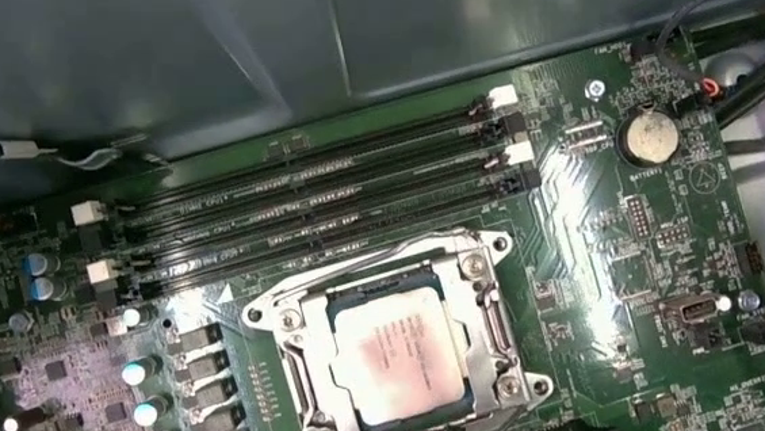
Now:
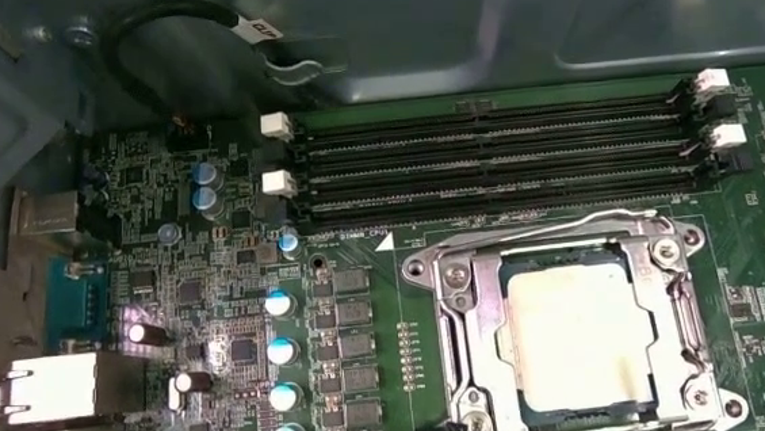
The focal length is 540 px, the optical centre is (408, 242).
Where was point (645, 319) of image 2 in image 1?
[459, 330]
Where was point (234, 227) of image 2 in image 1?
[81, 303]
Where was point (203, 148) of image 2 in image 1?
[32, 231]
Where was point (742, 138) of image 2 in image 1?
[529, 155]
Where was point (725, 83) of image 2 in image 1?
[512, 100]
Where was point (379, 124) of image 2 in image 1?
[196, 182]
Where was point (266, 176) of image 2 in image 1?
[90, 268]
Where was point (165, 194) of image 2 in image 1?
[7, 283]
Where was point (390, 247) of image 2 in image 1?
[230, 298]
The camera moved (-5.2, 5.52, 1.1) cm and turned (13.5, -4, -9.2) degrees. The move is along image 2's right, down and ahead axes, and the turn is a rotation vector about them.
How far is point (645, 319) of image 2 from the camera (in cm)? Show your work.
In image 1: (459, 330)
Lens distortion: small
Corrected for the turn = (459, 330) rotated by (-13.5, 4, 9.2) degrees = (476, 480)
Disparity in x = 476 - 645 = -169 px
Pixels from centre = 476 - 408 = 68 px
Depth = (focal length * move right - pixels from centre * move ahead) / disparity = (540 * (-5.2) - 68 * 1.1) / (-169) = (-2808 - 74.8) / (-169) = -2882.8 / (-169) = 17.1 cm
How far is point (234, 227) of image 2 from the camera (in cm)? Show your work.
In image 1: (81, 303)
Lens distortion: small
Corrected for the turn = (81, 303) rotated by (-13.5, 4, 9.2) degrees = (102, 380)
Disparity in y = 380 - 227 = 153 px
Pixels from centre = 380 - 242 = 138 px
Depth = (focal length * move down - pixels from centre * move ahead) / disparity = (540 * 5.52 - 138 * 1.1) / 153 = (2980.8 - 151.8) / 153 = 2829 / 153 = 18.5 cm
